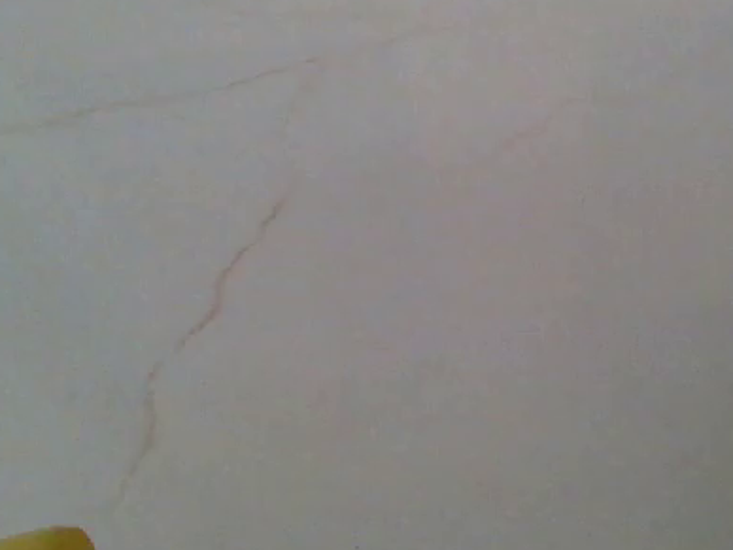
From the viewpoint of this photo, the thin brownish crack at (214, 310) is 0.213 m away.
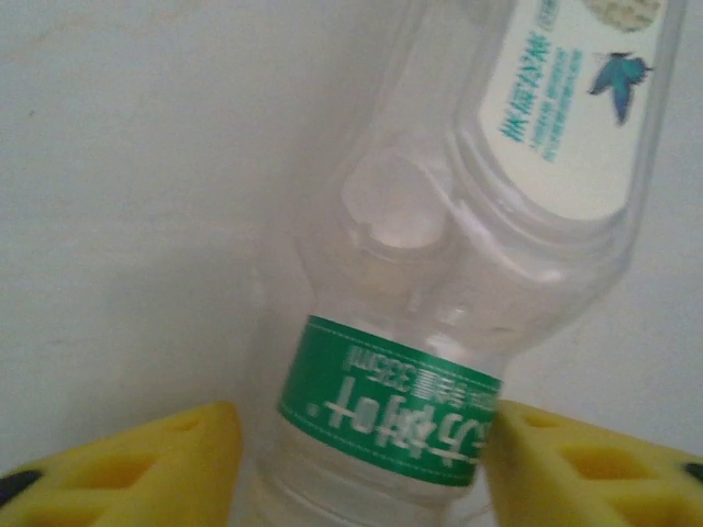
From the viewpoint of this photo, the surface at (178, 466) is 0.066 m away.
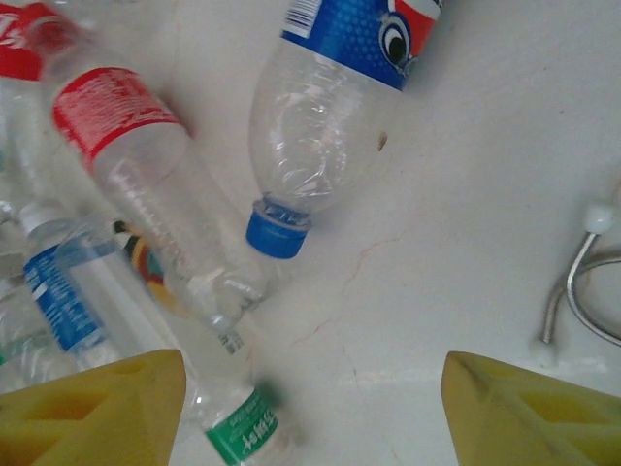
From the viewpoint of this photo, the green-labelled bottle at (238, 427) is 0.231 m away.
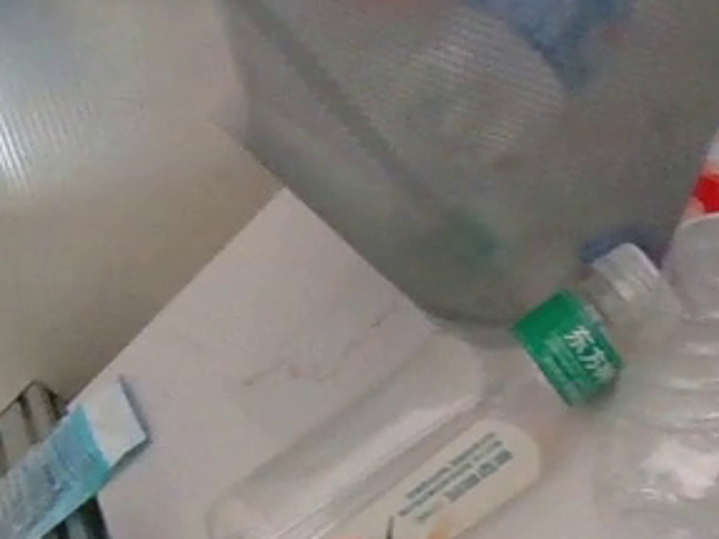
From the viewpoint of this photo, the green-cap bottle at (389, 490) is 0.366 m away.
